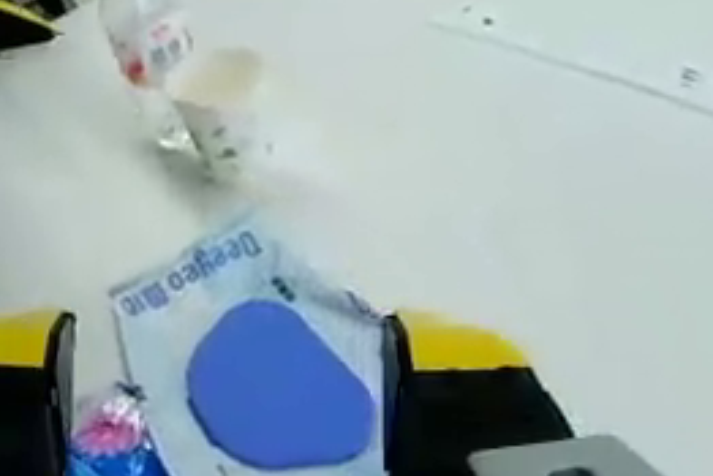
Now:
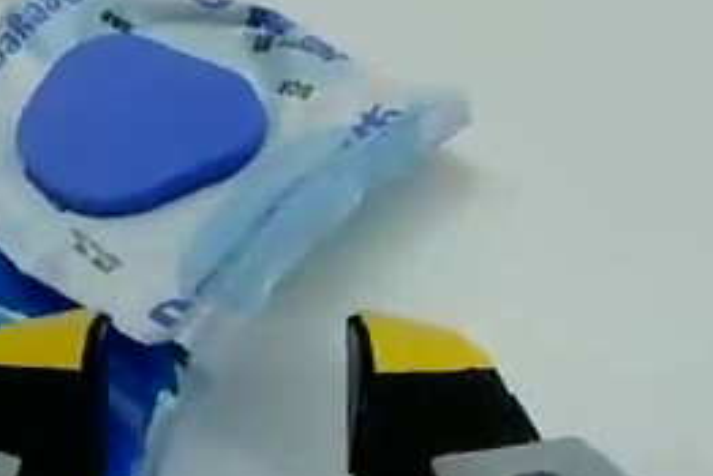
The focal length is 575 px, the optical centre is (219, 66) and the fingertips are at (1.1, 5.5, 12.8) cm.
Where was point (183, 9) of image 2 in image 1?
[338, 301]
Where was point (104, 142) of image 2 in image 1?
[255, 402]
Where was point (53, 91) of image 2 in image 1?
[221, 338]
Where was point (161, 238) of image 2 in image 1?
out of view
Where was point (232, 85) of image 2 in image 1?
[356, 390]
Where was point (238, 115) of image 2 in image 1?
[356, 418]
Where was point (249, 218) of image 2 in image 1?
out of view
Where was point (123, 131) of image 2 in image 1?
[273, 403]
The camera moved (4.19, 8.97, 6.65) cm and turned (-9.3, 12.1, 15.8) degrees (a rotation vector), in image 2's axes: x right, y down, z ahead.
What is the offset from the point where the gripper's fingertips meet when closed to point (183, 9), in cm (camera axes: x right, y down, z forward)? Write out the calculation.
Match in image 1: (338, 301)
Lens distortion: too large to triangulate
Estimated depth ≈ 24.4 cm
Right of the camera = (x − centre x) × depth / focal length = (183 − 219) × 24.4 / 575 = -1.5 cm
Down from the camera = (y − centre y) × depth / focal length = (9 − 66) × 24.4 / 575 = -2.4 cm
From the fingertips = (right, down, depth) − fingertips = (-1.5, -2.4, 24.4) − (1.1, 5.5, 12.8) = (-2.6, -7.9, 11.6) cm
Between the fingers? no
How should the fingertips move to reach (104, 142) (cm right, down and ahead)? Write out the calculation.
Match in image 1: (255, 402)
Lens distortion: too large to triangulate
Estimated depth ≈ 19.1 cm
Right of the camera = (x − centre x) × depth / focal length = (104 − 219) × 19.1 / 575 = -3.8 cm
Down from the camera = (y − centre y) × depth / focal length = (142 − 66) × 19.1 / 575 = 2.5 cm
From the fingertips = (right, down, depth) − fingertips = (-3.8, 2.5, 19.1) − (1.1, 5.5, 12.8) = (-4.9, -3.0, 6.3) cm
Between the fingers? no
